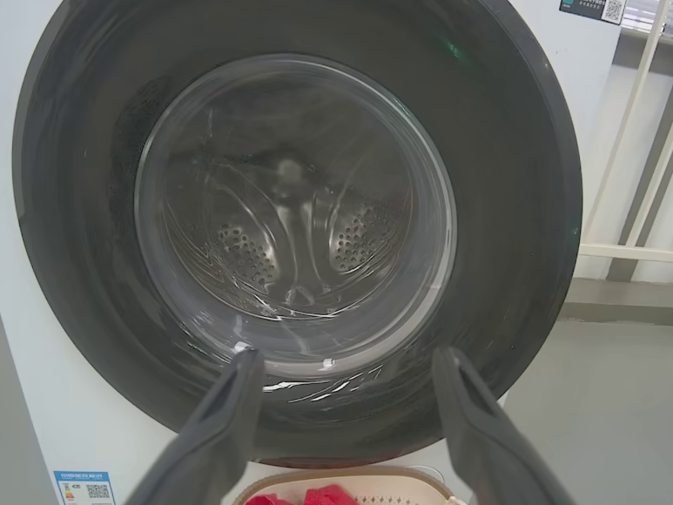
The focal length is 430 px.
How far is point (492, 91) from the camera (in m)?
0.33
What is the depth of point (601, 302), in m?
1.46
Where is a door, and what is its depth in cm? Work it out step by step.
Location: (513, 204)
Opposite edges: (20, 226), (580, 226)
Size in pixels = 580 − 20 = 560 px
Actual size ≈ 46.9 cm
Distance = focal length × actual size ÷ size in pixels = 430 × 46.9 ÷ 560 = 36.0 cm
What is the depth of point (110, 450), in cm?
51.0
